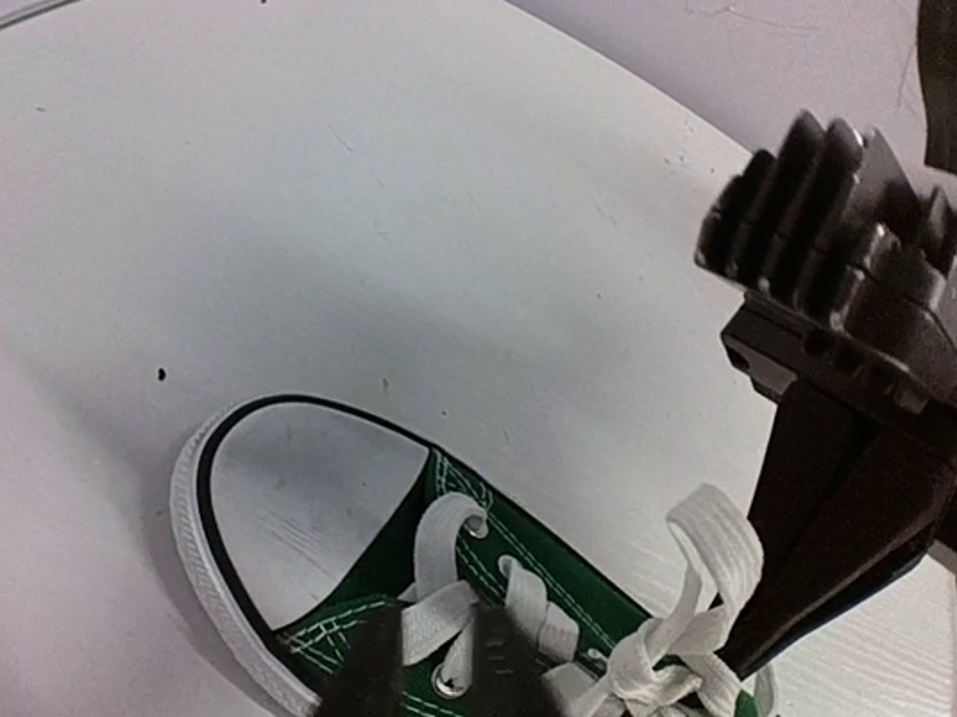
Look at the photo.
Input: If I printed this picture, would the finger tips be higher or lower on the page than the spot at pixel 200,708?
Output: higher
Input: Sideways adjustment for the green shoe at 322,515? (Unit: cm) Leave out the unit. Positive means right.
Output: -3.1
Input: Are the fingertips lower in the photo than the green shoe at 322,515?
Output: yes
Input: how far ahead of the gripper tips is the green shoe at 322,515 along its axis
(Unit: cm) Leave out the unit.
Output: 4.6
